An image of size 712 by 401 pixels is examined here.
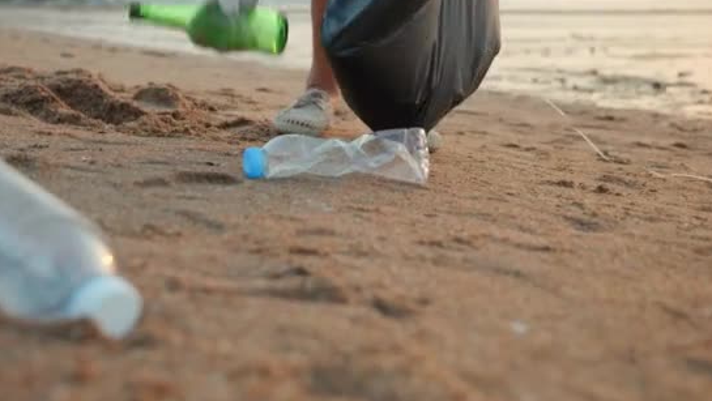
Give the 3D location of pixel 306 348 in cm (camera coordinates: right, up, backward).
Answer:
(-6, -19, -103)

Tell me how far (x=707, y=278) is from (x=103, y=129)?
1874 mm

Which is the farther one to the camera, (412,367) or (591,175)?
(591,175)

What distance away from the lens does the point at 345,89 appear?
2247 mm

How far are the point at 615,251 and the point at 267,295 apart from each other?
0.80m

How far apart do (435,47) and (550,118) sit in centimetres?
249

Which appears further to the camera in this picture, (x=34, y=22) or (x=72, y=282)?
(x=34, y=22)

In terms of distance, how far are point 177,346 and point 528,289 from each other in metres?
0.62

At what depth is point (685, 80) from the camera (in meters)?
6.74

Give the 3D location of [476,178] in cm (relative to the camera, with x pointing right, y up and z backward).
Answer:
(35, 6, -238)

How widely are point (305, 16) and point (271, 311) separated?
1923cm

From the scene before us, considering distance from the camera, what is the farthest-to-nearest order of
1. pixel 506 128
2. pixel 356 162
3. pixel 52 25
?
pixel 52 25
pixel 506 128
pixel 356 162

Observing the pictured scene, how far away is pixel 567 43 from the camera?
11.2 m

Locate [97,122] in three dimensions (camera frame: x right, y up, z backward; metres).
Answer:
(-0.88, 0.27, -2.77)

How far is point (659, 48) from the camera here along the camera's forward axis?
9.84 meters

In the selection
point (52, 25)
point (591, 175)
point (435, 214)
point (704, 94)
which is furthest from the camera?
point (52, 25)

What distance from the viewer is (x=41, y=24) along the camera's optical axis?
46.1 feet

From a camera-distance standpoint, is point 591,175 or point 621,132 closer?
point 591,175

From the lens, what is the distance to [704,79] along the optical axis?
681 cm

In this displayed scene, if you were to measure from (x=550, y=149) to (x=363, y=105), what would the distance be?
1.32m

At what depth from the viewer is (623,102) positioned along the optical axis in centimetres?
562

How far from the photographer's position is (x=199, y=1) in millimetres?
2766

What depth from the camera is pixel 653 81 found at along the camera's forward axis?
22.1 ft
